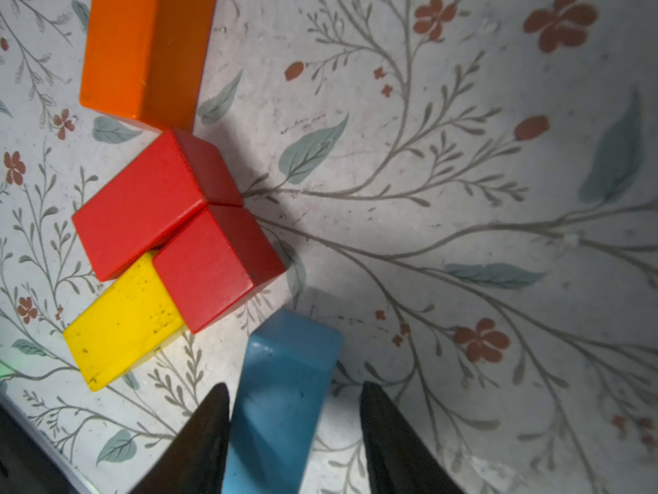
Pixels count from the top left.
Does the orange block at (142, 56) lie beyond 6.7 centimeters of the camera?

Yes.

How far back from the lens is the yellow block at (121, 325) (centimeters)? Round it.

10 centimeters.

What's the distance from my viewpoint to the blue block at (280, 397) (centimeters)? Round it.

9 centimeters.

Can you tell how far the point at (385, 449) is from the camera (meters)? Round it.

0.08 meters.

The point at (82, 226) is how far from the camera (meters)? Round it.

0.10 meters.

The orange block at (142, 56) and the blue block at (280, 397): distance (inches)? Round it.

5 inches.

